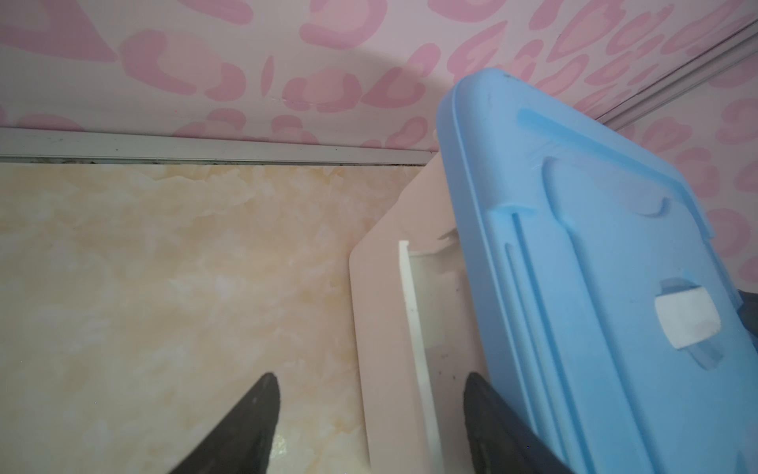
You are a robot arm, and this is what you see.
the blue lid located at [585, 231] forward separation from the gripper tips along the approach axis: 4.8 cm.
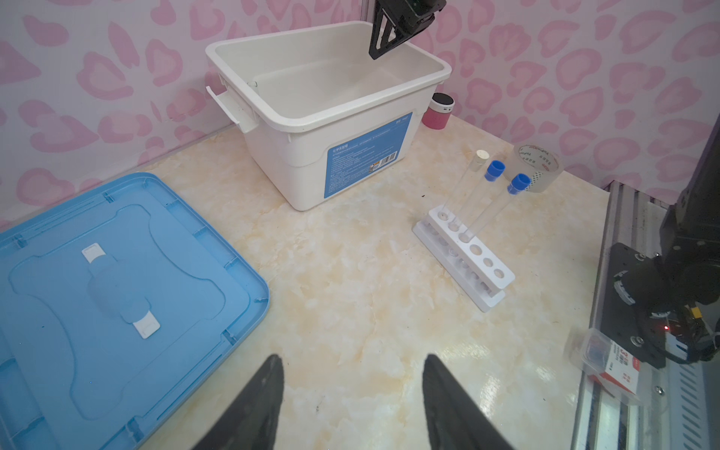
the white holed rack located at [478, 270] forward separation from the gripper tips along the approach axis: 21.4 cm.
